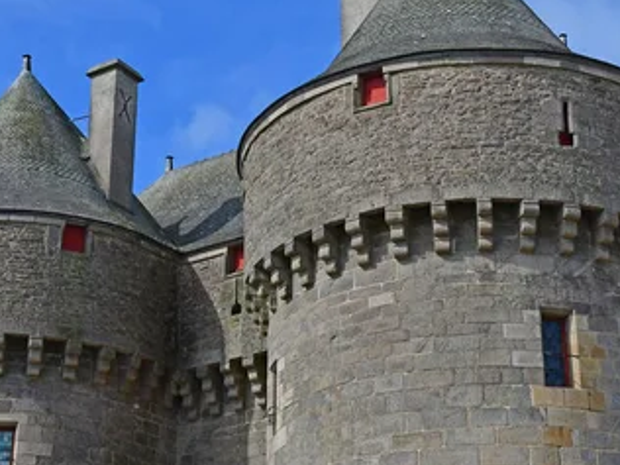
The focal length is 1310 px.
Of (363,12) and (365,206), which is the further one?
(363,12)

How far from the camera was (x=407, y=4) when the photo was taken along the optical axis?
1713cm

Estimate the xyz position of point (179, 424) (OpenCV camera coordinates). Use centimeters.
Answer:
(-195, 289, 1979)

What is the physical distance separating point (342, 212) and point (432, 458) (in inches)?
120

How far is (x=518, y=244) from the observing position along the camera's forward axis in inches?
566

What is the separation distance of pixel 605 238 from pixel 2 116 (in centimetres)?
1101

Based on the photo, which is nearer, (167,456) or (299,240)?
(299,240)

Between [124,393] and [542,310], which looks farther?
[124,393]

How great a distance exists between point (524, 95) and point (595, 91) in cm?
95

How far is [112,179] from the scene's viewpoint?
21.0m

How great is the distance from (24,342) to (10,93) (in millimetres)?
5516

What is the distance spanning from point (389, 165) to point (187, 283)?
6.21 m

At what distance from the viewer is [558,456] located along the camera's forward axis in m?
13.5

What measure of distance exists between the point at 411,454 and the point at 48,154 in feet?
31.5

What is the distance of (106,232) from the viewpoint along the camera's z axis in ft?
63.9

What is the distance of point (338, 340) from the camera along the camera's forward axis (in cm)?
1470

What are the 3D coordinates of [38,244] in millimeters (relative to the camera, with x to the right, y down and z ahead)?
(-3875, 169, 18942)

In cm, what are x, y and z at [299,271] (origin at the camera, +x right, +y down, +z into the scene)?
(-13, 46, 1546)

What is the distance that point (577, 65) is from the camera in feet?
50.2

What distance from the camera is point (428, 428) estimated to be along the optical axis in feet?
44.8

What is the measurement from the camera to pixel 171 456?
1963 cm
